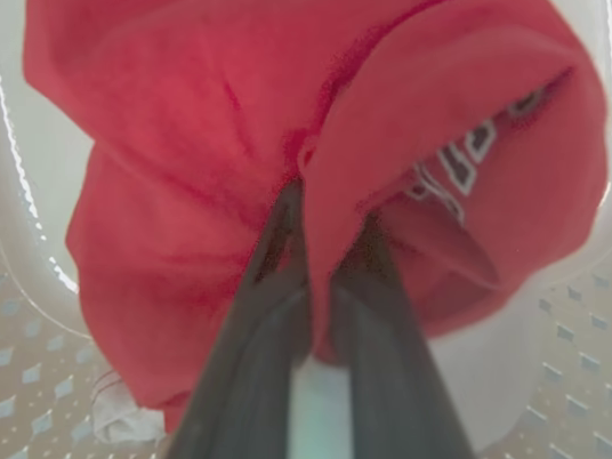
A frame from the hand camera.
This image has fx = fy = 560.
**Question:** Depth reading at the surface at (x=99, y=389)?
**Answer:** 20.7 cm

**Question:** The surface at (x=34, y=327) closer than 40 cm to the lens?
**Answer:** yes

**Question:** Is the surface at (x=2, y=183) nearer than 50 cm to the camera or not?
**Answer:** yes

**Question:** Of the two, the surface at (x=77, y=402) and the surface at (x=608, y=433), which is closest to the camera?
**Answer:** the surface at (x=608, y=433)

